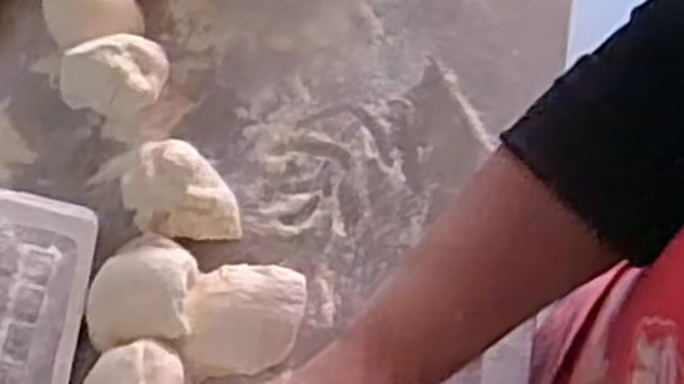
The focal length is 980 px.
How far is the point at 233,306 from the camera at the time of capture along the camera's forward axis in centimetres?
56.6

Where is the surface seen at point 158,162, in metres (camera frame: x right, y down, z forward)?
(-0.109, -0.017, 0.584)

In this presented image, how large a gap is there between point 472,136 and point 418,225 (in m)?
0.070

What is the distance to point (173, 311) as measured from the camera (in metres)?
0.561

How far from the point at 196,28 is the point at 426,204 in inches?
7.72

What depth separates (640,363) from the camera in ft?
1.197

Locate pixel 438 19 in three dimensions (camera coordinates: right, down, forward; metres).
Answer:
(0.064, -0.116, 0.656)

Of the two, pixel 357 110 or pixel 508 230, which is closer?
pixel 508 230

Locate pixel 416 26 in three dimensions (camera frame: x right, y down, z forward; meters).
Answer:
(0.050, -0.110, 0.654)

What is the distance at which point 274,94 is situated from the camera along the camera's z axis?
647mm

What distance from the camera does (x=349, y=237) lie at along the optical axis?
2.028ft

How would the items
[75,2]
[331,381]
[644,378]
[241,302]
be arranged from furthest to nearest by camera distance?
[75,2], [241,302], [331,381], [644,378]

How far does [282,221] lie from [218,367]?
4.05 inches

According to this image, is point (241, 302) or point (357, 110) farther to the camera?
point (357, 110)

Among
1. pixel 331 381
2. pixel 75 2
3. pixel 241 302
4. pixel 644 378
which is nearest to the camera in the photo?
pixel 644 378

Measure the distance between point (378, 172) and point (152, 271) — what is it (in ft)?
0.524

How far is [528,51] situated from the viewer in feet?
2.131

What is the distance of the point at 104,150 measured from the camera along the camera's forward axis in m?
0.640

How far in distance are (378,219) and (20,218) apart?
0.216m

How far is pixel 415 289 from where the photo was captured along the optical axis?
1.339 ft

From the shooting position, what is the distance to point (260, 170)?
633 millimetres

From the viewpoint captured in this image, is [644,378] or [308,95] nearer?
[644,378]

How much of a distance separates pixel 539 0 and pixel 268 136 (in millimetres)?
204
